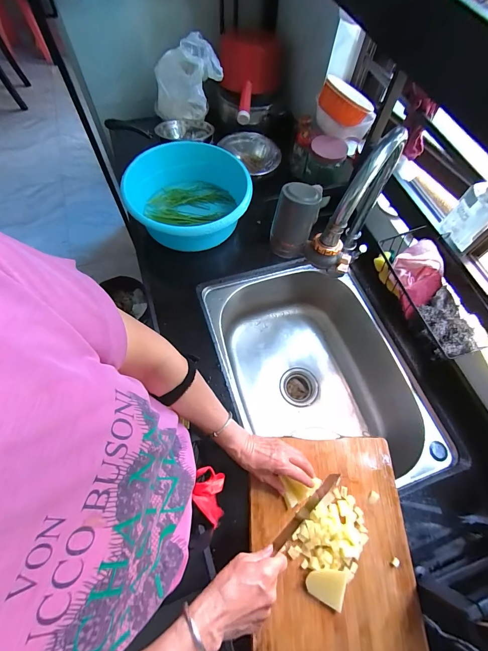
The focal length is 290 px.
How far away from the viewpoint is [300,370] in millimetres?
880

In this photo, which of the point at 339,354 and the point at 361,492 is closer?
the point at 361,492

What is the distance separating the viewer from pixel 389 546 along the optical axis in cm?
50.6

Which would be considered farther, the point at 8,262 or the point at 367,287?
the point at 367,287

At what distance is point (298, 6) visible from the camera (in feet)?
2.101

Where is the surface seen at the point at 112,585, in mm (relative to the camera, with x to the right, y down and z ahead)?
(-94, 187, 211)

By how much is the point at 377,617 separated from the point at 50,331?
2.090ft

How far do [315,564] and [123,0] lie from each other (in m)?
1.476

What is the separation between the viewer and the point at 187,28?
0.885m

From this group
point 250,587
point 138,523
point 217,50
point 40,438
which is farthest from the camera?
point 217,50

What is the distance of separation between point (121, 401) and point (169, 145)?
0.789 metres

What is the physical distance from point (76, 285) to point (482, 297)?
60.1 centimetres

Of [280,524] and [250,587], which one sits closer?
[250,587]

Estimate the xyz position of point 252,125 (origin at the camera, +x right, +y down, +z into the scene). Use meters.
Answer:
(0.028, -0.649, 0.951)

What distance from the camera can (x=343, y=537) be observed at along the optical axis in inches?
19.40

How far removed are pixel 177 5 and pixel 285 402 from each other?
1.208m

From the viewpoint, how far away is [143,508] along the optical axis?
0.807 feet

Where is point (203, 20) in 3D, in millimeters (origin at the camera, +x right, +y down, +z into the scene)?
(-120, -902, 870)

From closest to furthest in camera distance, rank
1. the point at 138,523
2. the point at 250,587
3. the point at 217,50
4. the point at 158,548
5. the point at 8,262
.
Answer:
the point at 8,262 → the point at 138,523 → the point at 158,548 → the point at 250,587 → the point at 217,50

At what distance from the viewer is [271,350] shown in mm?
898

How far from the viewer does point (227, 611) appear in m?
0.349

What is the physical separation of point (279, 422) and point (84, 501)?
2.128 feet

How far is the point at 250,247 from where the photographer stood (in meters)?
0.839
